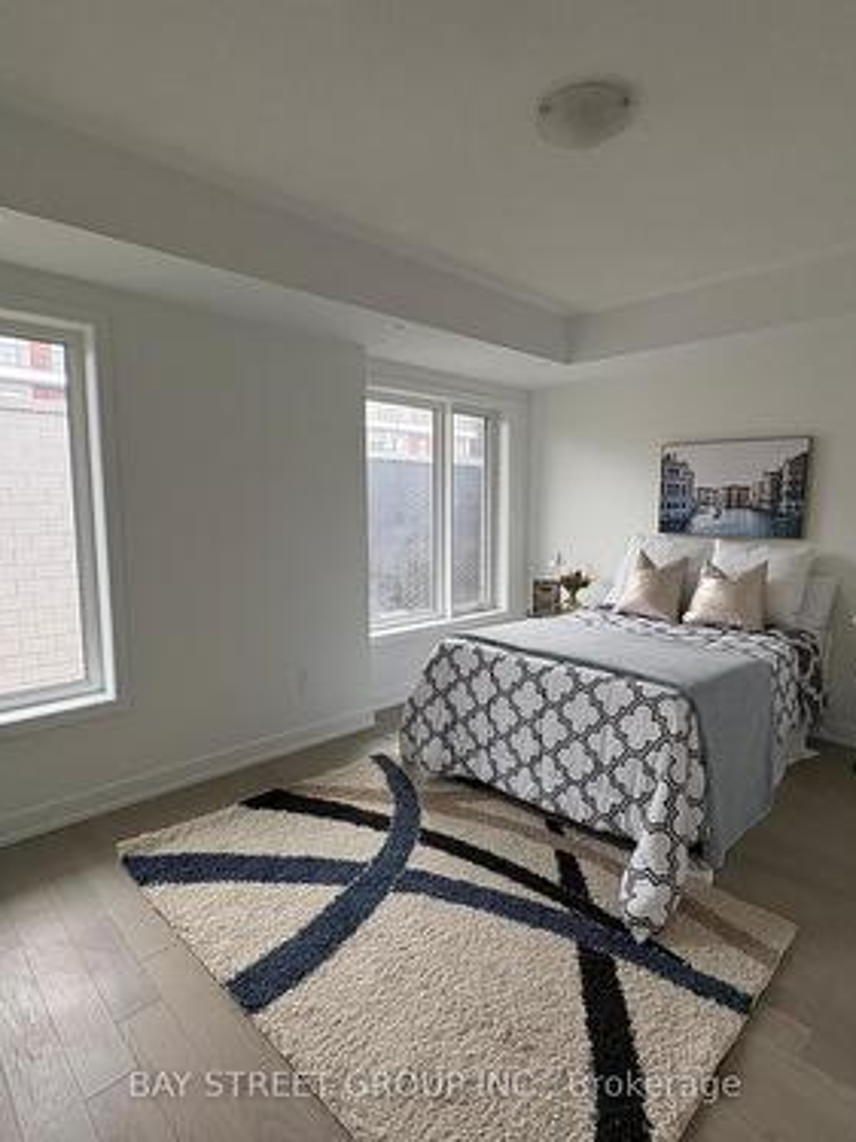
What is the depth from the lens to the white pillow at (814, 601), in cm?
333.4
